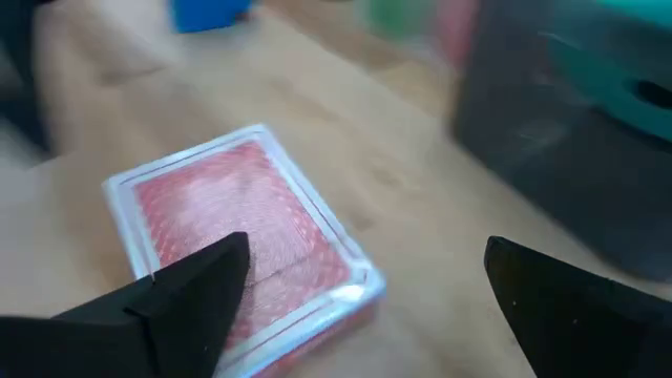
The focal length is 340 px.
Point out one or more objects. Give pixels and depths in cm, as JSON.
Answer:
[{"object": "cards", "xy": [223, 200], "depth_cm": 12.2}]

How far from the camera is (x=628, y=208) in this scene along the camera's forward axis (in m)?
0.122

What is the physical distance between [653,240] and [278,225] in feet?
0.440

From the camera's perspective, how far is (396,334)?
0.114 metres

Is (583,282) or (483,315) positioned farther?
(483,315)

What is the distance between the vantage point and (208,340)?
0.081m

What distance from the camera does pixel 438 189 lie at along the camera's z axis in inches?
6.04

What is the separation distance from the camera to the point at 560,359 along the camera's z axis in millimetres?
76

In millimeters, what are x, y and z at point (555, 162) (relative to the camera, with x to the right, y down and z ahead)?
(89, -11, 137)

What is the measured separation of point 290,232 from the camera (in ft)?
0.379

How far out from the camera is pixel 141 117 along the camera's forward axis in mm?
176

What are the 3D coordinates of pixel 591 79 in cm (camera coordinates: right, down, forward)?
(8.4, -3.6, 11.1)

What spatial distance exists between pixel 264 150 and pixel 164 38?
14.7cm

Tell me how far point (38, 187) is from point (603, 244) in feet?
0.774

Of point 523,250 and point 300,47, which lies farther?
point 300,47

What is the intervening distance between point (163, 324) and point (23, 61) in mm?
100

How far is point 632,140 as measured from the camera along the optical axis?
110 millimetres
